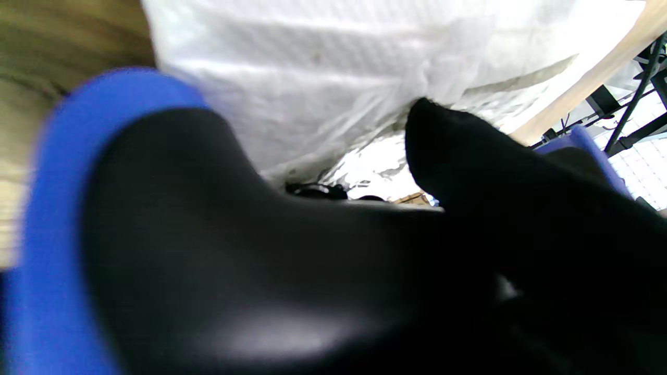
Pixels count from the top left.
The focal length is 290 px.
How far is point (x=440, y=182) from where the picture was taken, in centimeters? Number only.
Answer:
7.3
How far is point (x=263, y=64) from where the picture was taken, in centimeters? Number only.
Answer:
6.2
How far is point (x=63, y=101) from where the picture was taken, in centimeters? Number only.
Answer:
5.0
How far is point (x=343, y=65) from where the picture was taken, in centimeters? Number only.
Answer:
7.2
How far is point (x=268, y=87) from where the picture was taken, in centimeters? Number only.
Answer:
6.7
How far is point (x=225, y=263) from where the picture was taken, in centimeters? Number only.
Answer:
4.4
